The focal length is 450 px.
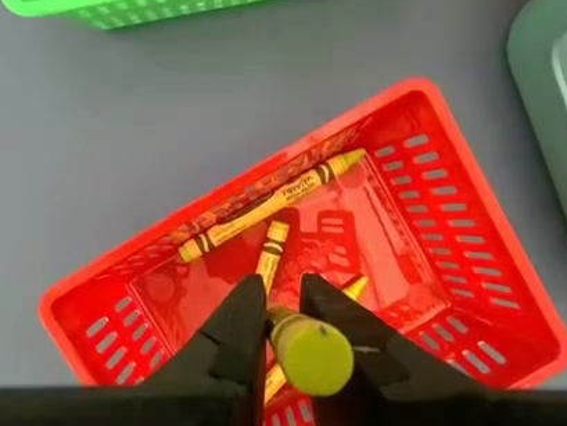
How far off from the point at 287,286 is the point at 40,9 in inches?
5.67

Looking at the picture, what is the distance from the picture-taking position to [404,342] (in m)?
0.072

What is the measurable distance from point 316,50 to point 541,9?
86mm

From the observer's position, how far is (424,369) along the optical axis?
0.064 metres

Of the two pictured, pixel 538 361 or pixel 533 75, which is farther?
pixel 533 75

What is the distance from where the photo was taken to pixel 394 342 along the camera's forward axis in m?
0.071

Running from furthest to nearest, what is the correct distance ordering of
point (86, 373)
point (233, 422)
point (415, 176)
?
1. point (415, 176)
2. point (86, 373)
3. point (233, 422)

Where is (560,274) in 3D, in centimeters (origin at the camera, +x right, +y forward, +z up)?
(12.8, 21.9, -2.8)

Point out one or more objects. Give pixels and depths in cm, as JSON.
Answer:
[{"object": "small red tray", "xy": [466, 274], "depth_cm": 18.8}, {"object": "yellow-green crayon", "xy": [307, 354], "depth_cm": 6.0}]

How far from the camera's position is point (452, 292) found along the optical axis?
20.8cm

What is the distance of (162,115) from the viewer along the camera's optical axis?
19.9 cm

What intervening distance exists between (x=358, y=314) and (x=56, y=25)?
189 millimetres

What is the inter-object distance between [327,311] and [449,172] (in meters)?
0.101

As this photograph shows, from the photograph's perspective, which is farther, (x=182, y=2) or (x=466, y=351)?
(x=466, y=351)

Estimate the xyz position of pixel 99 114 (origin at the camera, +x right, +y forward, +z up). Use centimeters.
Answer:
(-8.3, 19.7, 4.4)

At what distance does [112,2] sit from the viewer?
0.142 meters

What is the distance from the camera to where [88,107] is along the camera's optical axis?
196 millimetres

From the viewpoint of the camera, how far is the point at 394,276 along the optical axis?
0.692 ft
